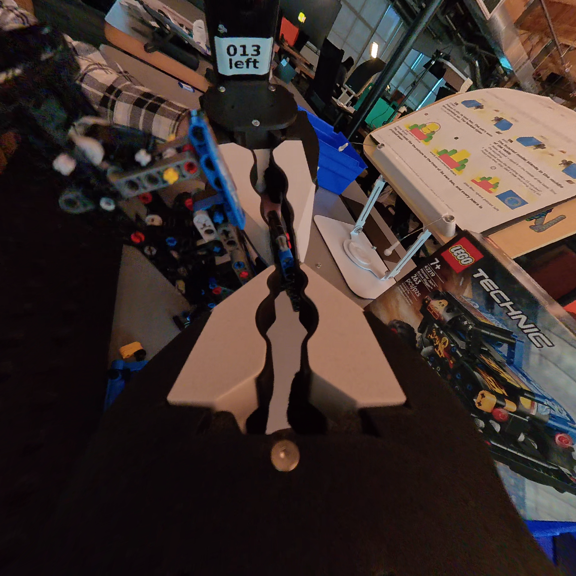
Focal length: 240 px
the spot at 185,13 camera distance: 1090 mm
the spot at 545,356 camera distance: 218 mm
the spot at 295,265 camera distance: 137 mm
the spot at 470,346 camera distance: 263 mm
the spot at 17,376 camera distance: 148 mm
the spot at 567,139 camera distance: 361 mm
